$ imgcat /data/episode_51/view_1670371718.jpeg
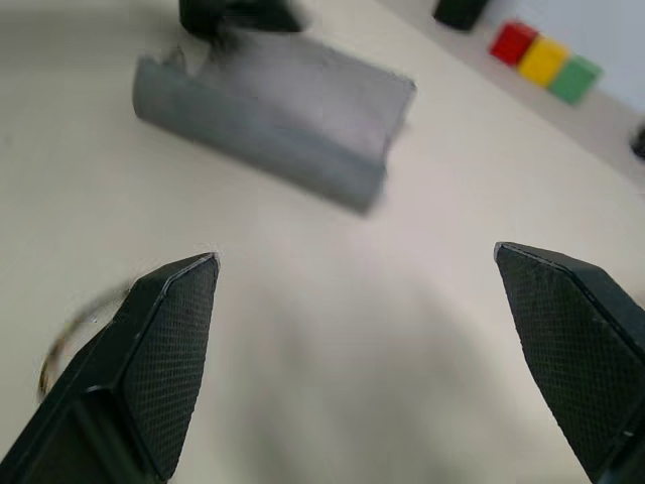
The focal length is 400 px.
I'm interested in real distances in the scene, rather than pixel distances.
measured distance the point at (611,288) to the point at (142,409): 8.0 cm
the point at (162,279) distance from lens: 7.4 cm
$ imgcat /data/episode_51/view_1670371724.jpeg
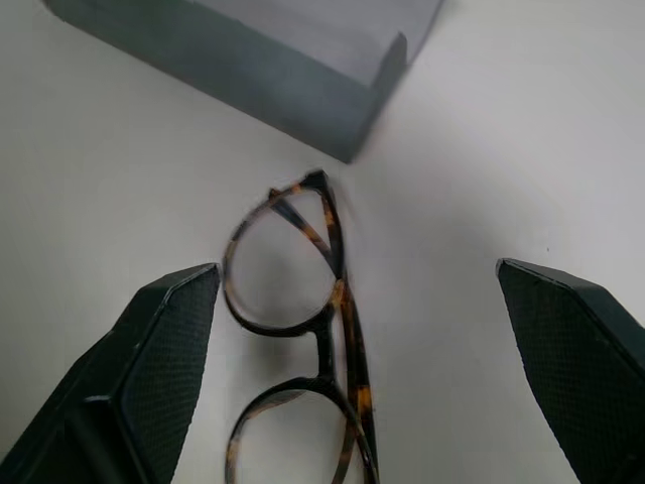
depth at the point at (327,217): 15.7 cm
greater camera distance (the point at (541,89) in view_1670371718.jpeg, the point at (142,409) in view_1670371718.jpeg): The point at (541,89) in view_1670371718.jpeg
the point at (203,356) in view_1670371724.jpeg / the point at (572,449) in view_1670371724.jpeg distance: 7.5 cm
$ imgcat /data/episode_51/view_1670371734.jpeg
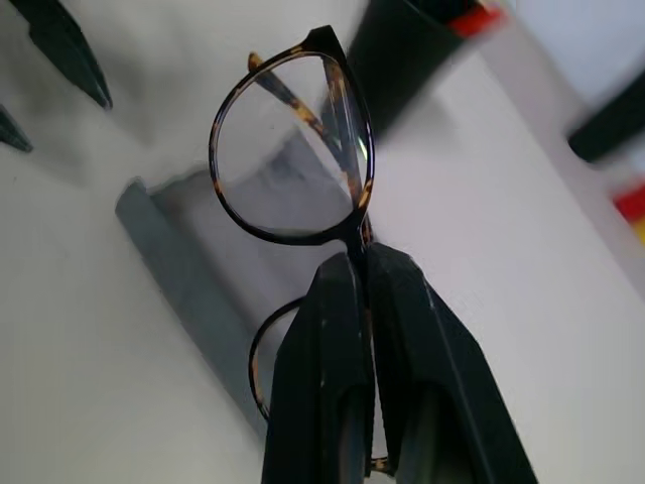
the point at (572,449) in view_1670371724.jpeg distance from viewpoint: 7.1 cm
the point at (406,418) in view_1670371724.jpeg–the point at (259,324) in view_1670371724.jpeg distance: 5.8 cm
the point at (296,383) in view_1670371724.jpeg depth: 13.3 cm
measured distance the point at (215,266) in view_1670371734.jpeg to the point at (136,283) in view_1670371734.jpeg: 4.1 cm
